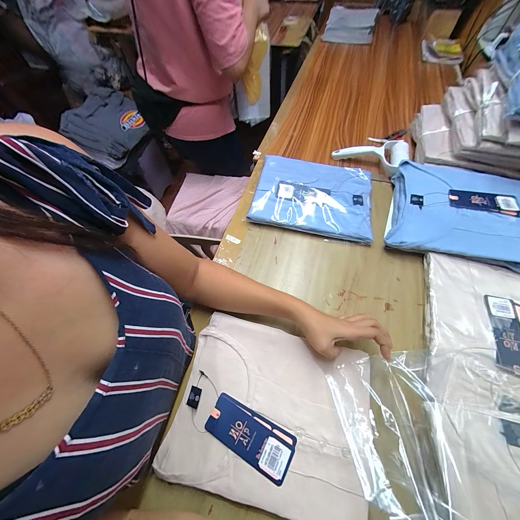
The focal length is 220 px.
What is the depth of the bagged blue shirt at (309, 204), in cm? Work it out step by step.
Endpoints: (255, 188), (371, 208)
Real span: about 27.3 cm
Span in the image = sqrt((371 - 255)^2 + (208 - 188)^2) = 118 px
Depth = focal length * real span / span in the image = 220 * 27.3 / 118 = 50.9 cm
